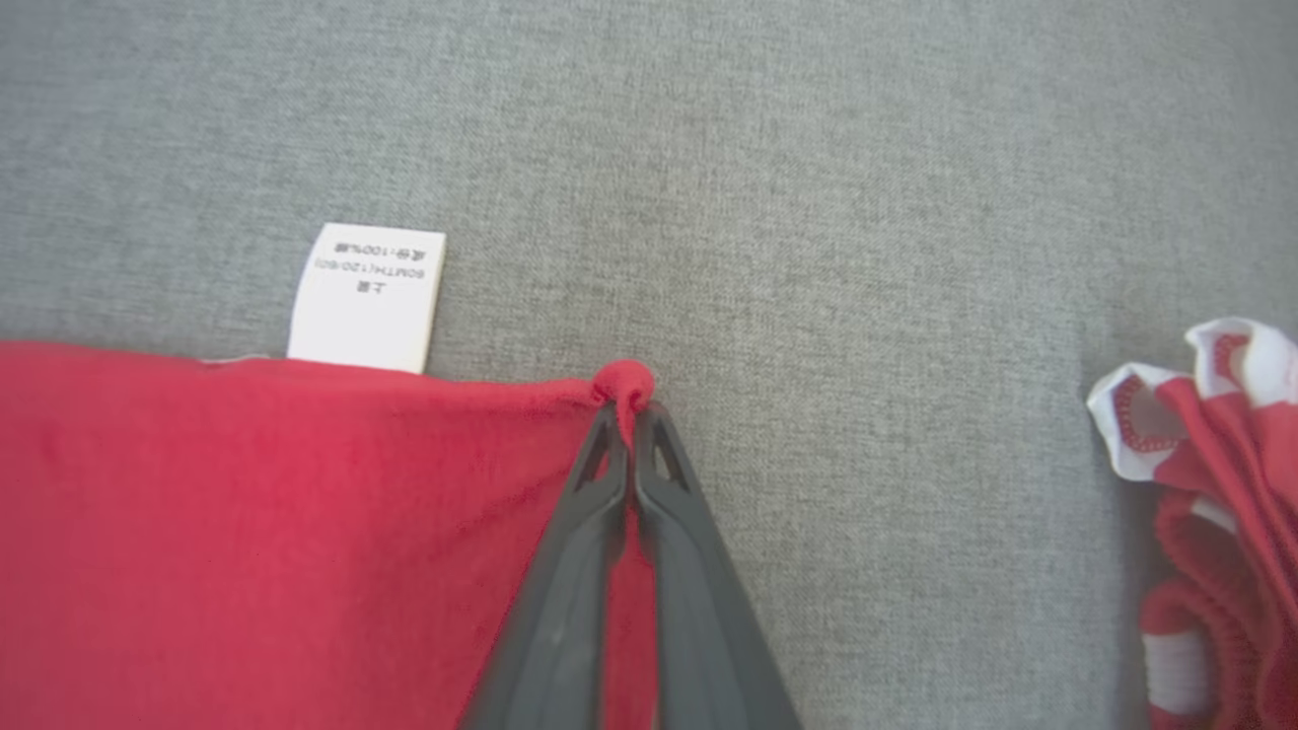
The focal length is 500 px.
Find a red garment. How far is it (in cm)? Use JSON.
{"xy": [277, 513], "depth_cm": 9.6}
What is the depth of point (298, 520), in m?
0.096
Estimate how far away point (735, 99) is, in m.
0.122
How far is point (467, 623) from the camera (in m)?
0.098
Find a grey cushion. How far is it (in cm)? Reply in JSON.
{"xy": [885, 209], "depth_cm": 12.2}
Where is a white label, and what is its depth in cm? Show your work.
Pixel: (371, 275)
Edges: (357, 365), (376, 227)
Size in the image = √((376 - 357)² + (365 - 227)²) = 139 px
Actual size ≈ 3.1 cm
Depth = focal length · actual size / size in the image = 500 · 3.1 / 139 = 11.2 cm
